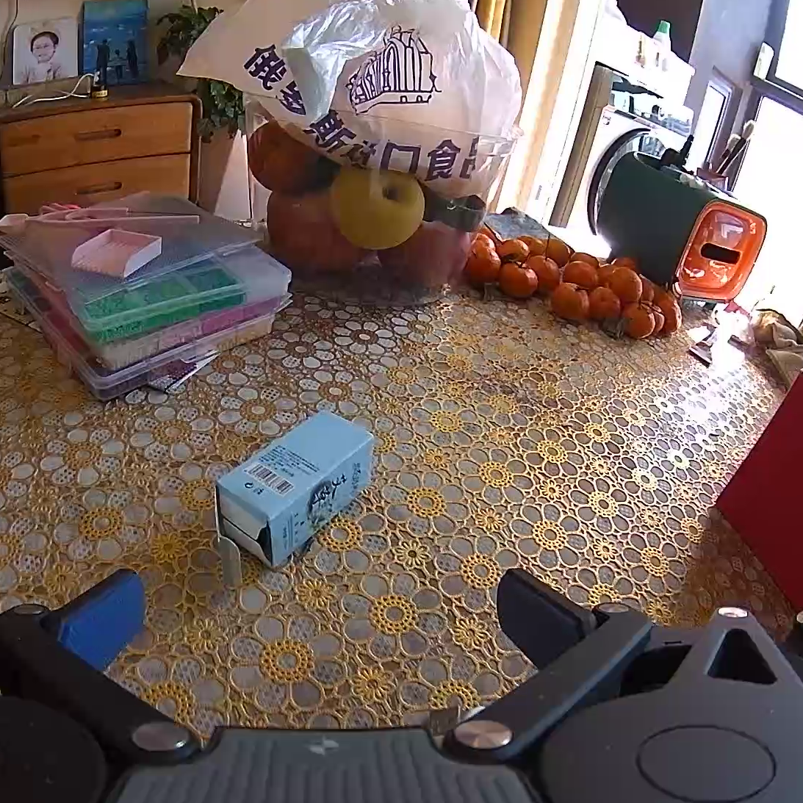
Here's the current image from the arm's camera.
The longest side of the light blue carton is approximately 8.0cm.
Of the green-orange holder and the plastic bag, the one with the larger depth is the green-orange holder.
Side to side, the width of the light blue carton is about 4.3cm.
